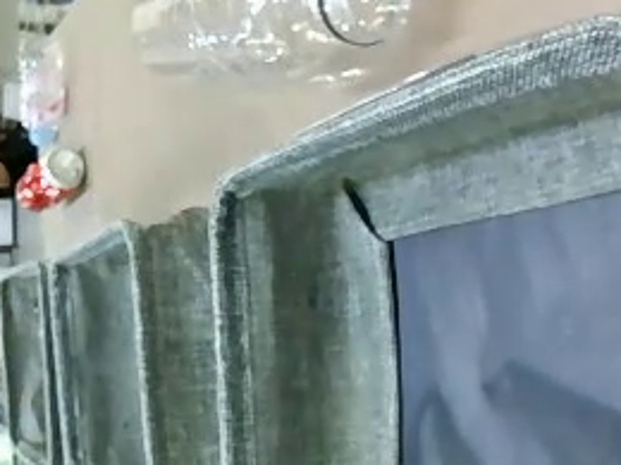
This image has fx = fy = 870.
<question>What's the range from the camera to the spot at (603, 82)?
[A] 0.131 metres
[B] 0.037 metres
[C] 0.249 metres
[D] 0.069 metres</question>
<answer>C</answer>
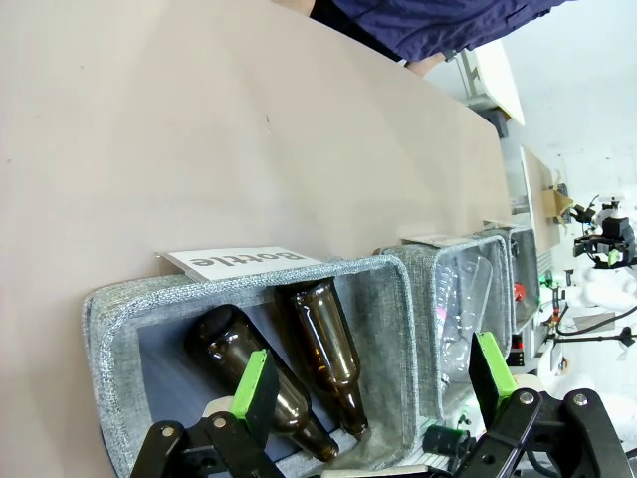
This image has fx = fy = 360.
<question>What's the range from the camera to the spot at (355, 211)?
[A] 0.438 metres
[B] 0.241 metres</question>
<answer>A</answer>
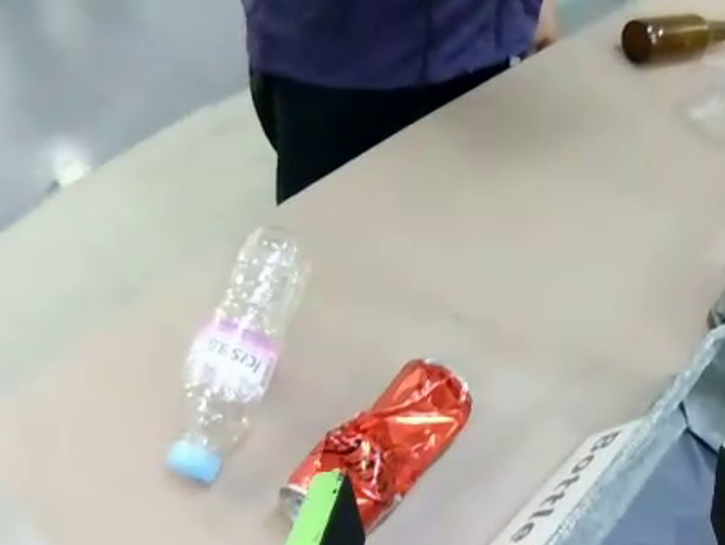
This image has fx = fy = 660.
<question>What's the range from the camera to the spot at (190, 364)?
[A] 0.101 metres
[B] 0.201 metres
[C] 0.803 metres
[D] 0.402 metres</question>
<answer>D</answer>
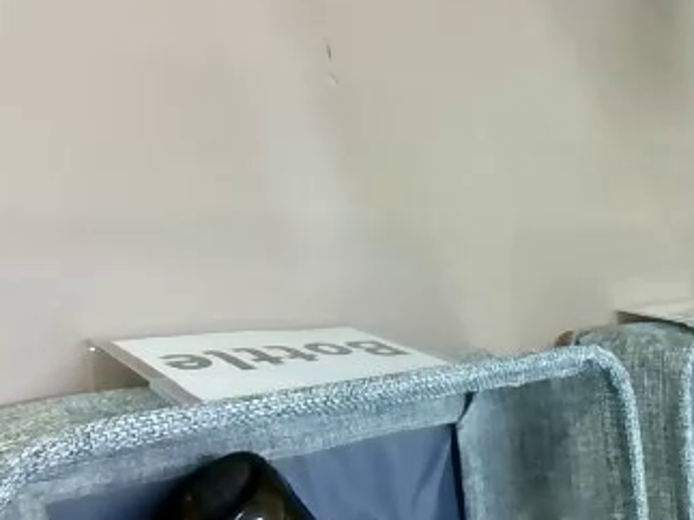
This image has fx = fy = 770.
<question>What's the range from the camera to the spot at (342, 18)?
[A] 0.374 metres
[B] 0.201 metres
[C] 0.697 metres</question>
<answer>A</answer>
